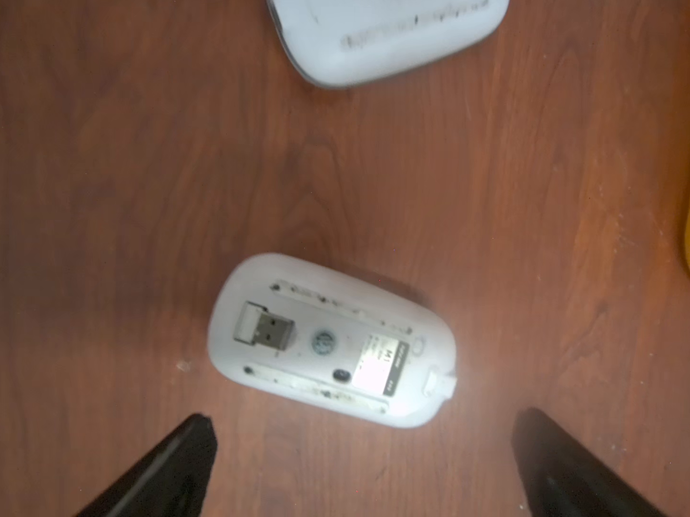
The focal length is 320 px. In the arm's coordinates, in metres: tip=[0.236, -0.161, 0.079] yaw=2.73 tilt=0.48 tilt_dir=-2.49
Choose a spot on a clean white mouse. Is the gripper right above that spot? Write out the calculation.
Clean white mouse: at (313, 337)
Where the gripper would land: (344, 359)
Gap right in the picture: about -0.013 m
Gap up in the picture: about 0.010 m
Picture right, in the arm's axes = (cos(yaw), sin(yaw)) = (cos(2.73), sin(2.73)) = (-0.916, 0.400)
Picture up, in the arm's axes = (-sin(yaw), cos(yaw)) = (-0.400, -0.916)
Move = gap right * picture right + gap up * picture up = -0.013 * (-0.916, 0.400) + 0.010 * (-0.400, -0.916) = (0.008, -0.014) m
Goal = tip + move = (0.236, -0.161) + (0.008, -0.014) = (0.244, -0.175) m
Length of the move = sqrt(0.008^2 + (-0.014)^2) = 0.016 m
Lined up (within 0.02 m)? 0.016 < 0.02, so yes
